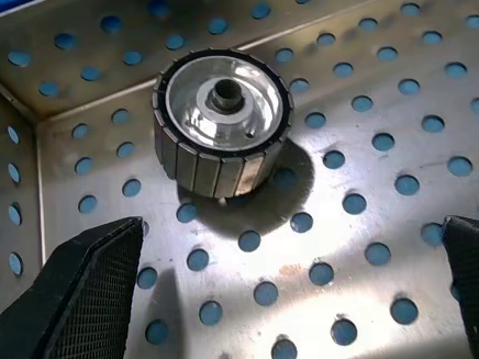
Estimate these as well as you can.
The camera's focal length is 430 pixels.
What's the actual width across the metal roller? In centimetres, please. Round it.
=> 3 cm.
What distance separates the metal roller from the camera? In centimetres, please. Round it.
=> 11 cm.
